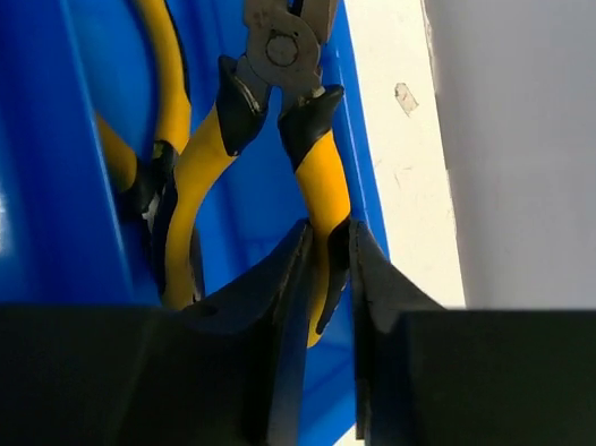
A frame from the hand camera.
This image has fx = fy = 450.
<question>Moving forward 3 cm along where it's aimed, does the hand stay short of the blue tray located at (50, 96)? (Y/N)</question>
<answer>N</answer>
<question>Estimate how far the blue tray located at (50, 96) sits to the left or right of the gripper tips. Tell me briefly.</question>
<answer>Probably 8.2 cm to the left.</answer>
